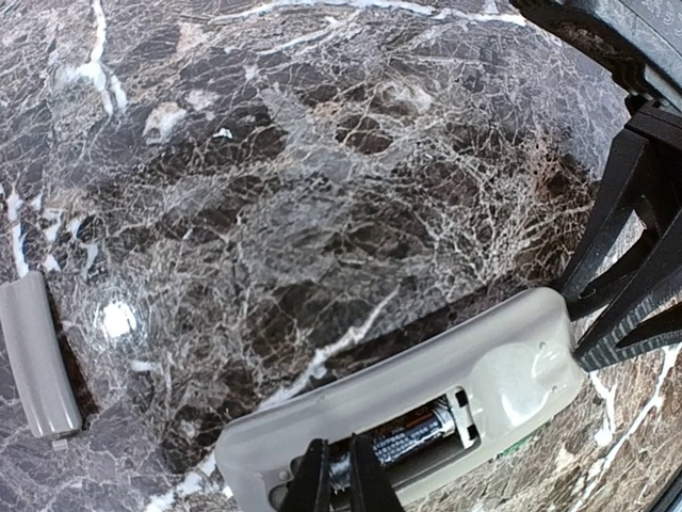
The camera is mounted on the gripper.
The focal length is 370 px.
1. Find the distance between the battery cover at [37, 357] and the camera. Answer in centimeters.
Its depth is about 9.2 centimeters.
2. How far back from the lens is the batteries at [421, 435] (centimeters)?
Approximately 9.8 centimeters.
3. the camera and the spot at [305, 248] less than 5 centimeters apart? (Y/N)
N.
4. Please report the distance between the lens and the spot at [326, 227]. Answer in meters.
Roughly 0.118 meters from the viewpoint.
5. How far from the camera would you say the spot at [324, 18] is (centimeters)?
I'd estimate 12.2 centimeters.
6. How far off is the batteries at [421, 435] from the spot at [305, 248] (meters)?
Straight line: 0.069 meters.
